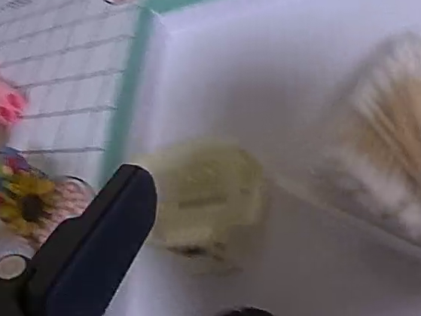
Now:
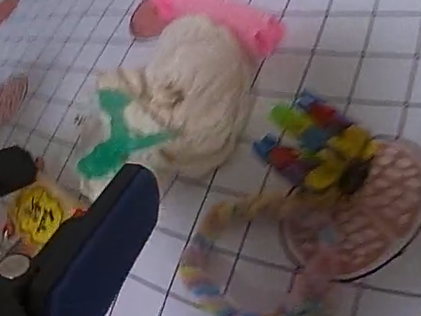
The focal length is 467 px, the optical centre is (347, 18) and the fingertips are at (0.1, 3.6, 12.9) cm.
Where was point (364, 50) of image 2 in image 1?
[68, 108]
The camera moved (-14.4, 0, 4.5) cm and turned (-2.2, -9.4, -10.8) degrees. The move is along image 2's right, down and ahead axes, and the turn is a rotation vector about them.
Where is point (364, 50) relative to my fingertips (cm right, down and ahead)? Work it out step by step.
Same point in image 1: (68, 108)
Lens distortion: too large to triangulate
Estimated depth ≈ 22.9 cm
Right of the camera = (x - centre x) × depth / focal length = (364 - 347) × 22.9 / 467 = 0.8 cm
Down from the camera = (y - centre y) × depth / focal length = (50 - 18) × 22.9 / 467 = 1.6 cm
From the fingertips = (right, down, depth) - fingertips = (0.8, 1.6, 22.9) - (0.1, 3.6, 12.9) = (0.7, -2.0, 10.0) cm
Between the fingers? no
